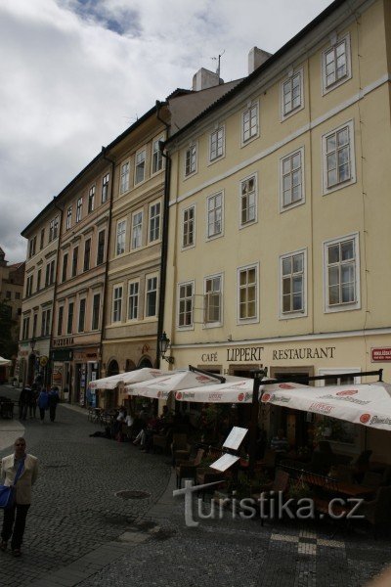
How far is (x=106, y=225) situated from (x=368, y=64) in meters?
19.3

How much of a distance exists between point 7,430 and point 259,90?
15.6m

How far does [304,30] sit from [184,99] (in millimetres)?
9976

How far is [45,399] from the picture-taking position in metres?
24.5

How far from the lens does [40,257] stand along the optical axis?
44.9 metres

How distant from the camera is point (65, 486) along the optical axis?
11.6 m

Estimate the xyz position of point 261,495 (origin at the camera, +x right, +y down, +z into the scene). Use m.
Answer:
(1.13, 3.47, 9.26)

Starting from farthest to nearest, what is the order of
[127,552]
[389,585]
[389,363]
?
1. [389,363]
2. [127,552]
3. [389,585]

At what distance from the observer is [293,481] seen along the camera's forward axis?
9906 mm

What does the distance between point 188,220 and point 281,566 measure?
667 inches

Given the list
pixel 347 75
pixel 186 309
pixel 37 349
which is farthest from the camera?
pixel 37 349

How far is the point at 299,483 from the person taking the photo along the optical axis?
31.5 ft

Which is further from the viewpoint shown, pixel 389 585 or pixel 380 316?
pixel 380 316

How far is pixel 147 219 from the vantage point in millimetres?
26312

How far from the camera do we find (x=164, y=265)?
78.6 ft

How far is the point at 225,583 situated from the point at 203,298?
1453 centimetres

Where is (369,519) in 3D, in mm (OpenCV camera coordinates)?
(2766, 3592, 8586)

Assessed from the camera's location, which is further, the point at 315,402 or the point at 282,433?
the point at 282,433

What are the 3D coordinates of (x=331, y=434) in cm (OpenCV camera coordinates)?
(350, 363, 1383)

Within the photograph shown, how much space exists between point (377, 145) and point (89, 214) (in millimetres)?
23059

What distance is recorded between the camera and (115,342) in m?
28.0

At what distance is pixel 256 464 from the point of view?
11820 mm
